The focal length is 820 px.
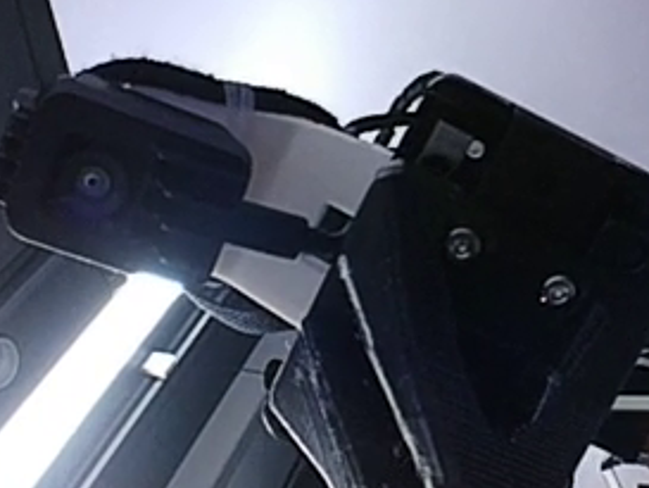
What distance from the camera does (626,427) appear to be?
4.932ft

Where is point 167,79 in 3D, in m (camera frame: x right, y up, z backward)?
(-0.037, 0.037, -0.187)

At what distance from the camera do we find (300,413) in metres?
0.177

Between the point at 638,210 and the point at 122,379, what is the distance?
2.374 ft

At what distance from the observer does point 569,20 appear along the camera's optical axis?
0.689 meters

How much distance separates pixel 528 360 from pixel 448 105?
59 millimetres

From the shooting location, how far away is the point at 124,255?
182 millimetres

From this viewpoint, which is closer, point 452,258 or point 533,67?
point 452,258

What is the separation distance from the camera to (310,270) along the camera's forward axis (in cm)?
20.2

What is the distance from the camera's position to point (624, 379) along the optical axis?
14.4 cm

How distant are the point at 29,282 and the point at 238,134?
2.788 m

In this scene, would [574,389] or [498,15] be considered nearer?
[574,389]

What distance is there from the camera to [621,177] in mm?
171

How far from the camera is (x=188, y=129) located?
17.7cm

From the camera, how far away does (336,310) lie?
17.9cm

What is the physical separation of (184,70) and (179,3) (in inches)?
27.76

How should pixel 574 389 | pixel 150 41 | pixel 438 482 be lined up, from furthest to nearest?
1. pixel 150 41
2. pixel 574 389
3. pixel 438 482

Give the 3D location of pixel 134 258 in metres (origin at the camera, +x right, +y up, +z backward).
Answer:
(-0.043, -0.004, -0.183)

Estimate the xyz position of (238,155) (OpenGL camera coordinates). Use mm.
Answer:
(-19, 19, -177)

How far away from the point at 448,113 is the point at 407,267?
0.049 meters

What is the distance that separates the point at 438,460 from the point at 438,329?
1.19 inches

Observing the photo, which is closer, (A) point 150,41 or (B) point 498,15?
(B) point 498,15

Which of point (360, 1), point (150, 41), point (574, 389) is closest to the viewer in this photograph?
point (574, 389)
